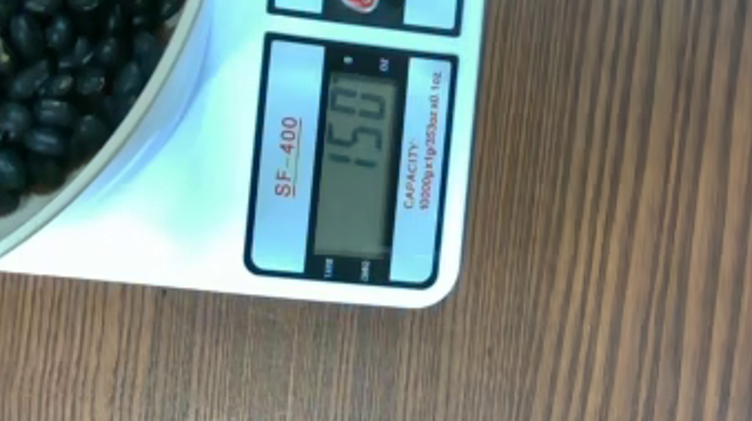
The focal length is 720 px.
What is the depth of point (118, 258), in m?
0.202
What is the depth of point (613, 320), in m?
0.220
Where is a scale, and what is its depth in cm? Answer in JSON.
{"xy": [293, 198], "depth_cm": 20.2}
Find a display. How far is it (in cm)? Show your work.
Location: (353, 193)
Endpoints: (351, 255), (363, 76)
Apparent span = sqrt((363 - 351)^2 + (255 - 76)^2) = 179 px
True span: about 5.1 cm
Depth = focal length * true span / apparent span = 720 * 5.1 / 179 = 20.5 cm
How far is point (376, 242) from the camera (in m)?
0.205
